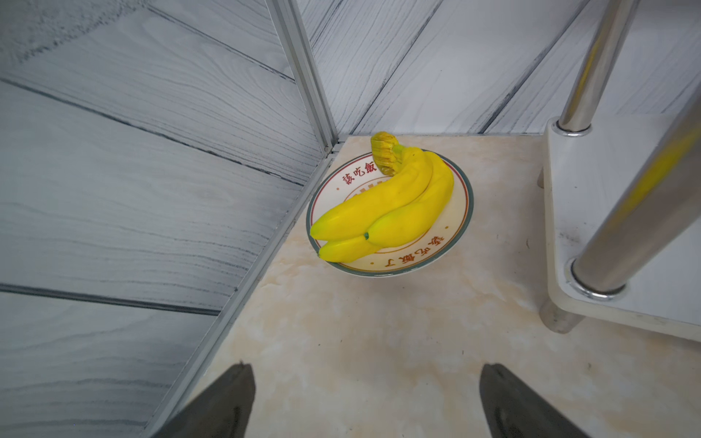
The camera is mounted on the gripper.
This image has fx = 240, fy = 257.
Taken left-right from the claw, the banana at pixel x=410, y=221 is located 4.7 cm right.
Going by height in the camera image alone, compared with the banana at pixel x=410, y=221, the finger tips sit lower.
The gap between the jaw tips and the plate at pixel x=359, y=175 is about 28.5 cm.
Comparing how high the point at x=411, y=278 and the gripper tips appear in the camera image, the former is higher.
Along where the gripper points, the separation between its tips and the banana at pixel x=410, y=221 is 14.3 cm.
